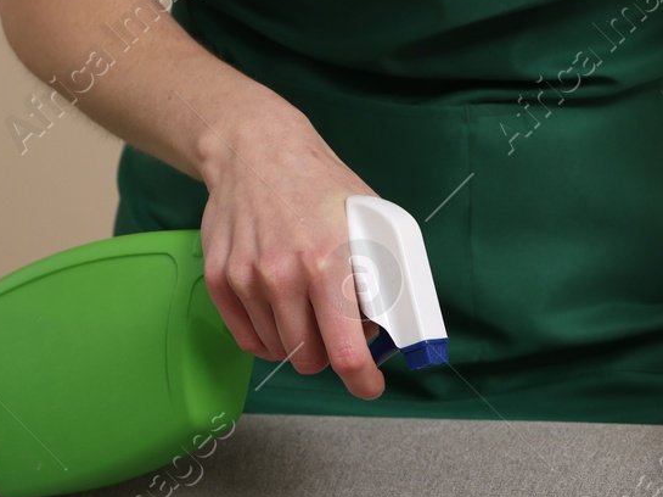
Question: is the point at (438, 456) nearer to camera compared to the white trigger sprayer
True or false?
Answer: false

Question: In this photo, does the spray bottle lie less than 20 in from the point the shot was taken from? True or false?
Answer: false

Question: How far do you reckon the spray bottle located at (147, 351) is from the white trigger sprayer located at (394, 281), in inches?
Answer: approximately 7.4 in

Question: how far is it the point at (438, 456) to the point at (640, 208)
I need it in inches.
Answer: approximately 7.1 in

Question: What is the depth value of the point at (534, 17), in inches?
Answer: approximately 44.2 in

Question: Straight-line distance, the point at (607, 377) to the point at (534, 17), in inches?
Answer: approximately 8.1 in

Question: What's the camera depth reading for the point at (640, 208), in inches?
Answer: approximately 46.0 in

Question: How far away from the viewer does the point at (607, 377) sit, in inches?
Answer: approximately 47.4 in

